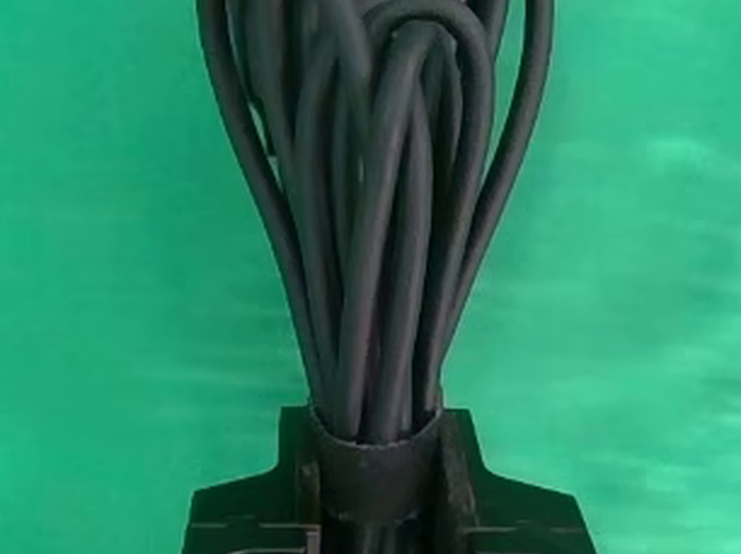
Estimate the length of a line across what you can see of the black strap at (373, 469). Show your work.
Real size ~ 1.6 cm
Opposite edges: (320, 469), (434, 469)
Size in the image = 434 - 320 = 114 px
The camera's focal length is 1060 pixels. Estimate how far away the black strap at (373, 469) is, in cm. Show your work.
Distance = focal length * real size / size in the image = 1060 * 1.6 / 114 = 14.9 cm
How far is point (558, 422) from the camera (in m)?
0.19
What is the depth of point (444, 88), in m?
0.13
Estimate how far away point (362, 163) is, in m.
0.13
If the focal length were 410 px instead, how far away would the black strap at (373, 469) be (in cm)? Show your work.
Distance = focal length * real size / size in the image = 410 * 1.6 / 114 = 5.8 cm
